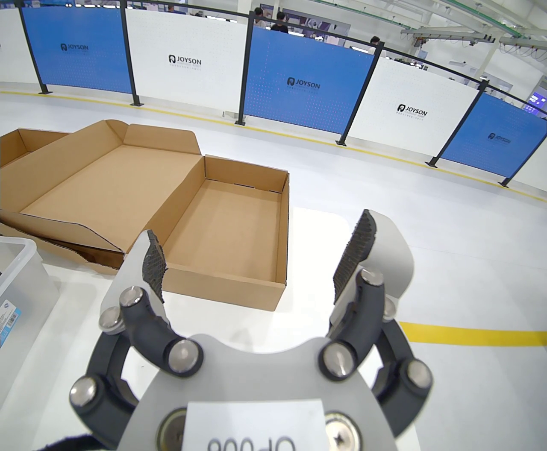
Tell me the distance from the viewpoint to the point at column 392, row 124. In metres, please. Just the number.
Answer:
2.50
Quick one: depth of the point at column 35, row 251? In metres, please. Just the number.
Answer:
0.21
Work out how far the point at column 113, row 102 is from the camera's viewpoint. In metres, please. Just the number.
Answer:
2.51
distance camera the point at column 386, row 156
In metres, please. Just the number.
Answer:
2.56
